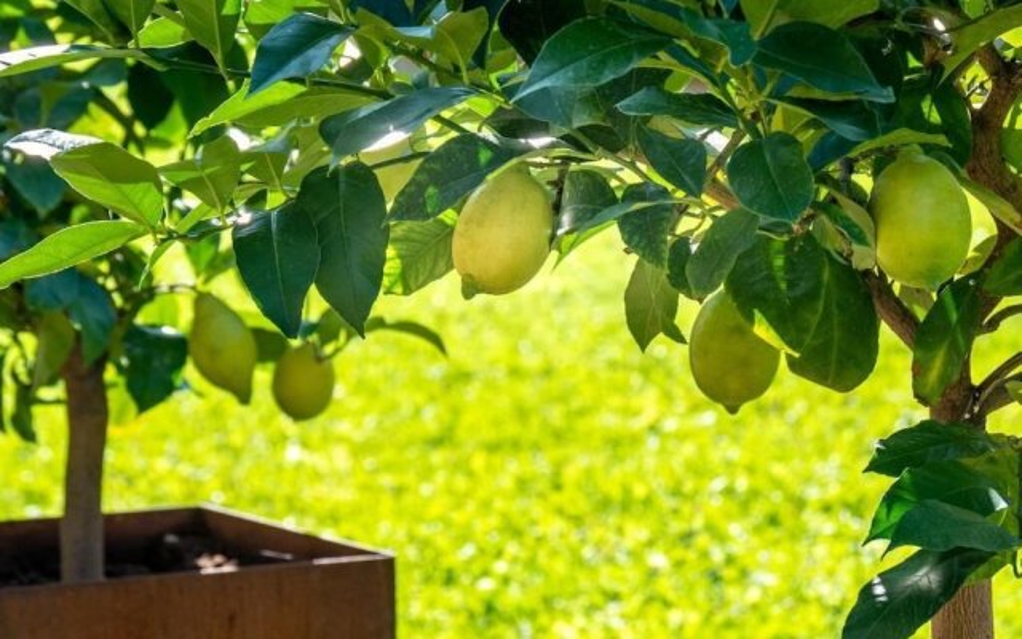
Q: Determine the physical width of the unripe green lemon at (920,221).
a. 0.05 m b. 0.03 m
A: a.
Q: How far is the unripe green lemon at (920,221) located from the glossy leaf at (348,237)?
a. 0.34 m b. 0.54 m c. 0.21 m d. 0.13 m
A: a.
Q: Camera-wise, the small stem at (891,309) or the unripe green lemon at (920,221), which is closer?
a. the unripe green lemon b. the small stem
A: a.
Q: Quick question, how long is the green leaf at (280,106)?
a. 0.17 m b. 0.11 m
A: b.
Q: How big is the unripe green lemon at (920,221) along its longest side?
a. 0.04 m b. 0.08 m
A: b.
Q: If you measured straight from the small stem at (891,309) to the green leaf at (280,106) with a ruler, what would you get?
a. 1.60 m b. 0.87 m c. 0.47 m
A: c.
